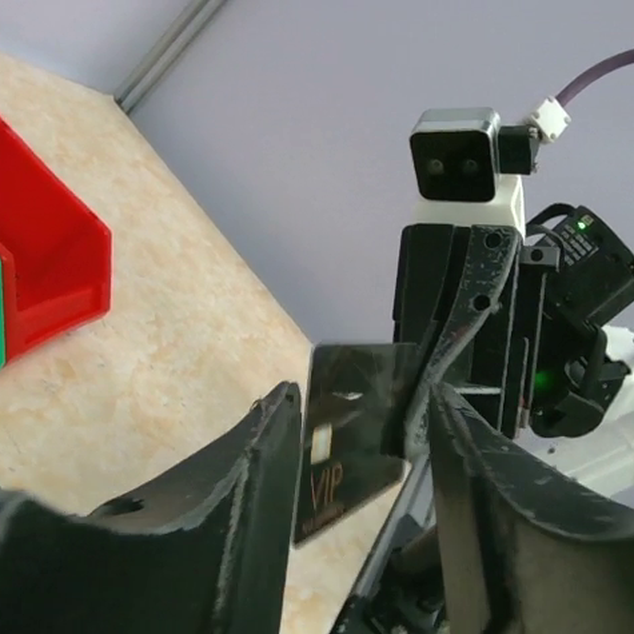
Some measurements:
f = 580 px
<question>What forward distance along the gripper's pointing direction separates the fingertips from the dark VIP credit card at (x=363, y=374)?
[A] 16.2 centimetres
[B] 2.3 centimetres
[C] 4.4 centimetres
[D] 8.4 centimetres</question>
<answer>B</answer>
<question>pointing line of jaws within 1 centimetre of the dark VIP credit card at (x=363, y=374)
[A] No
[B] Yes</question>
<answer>A</answer>
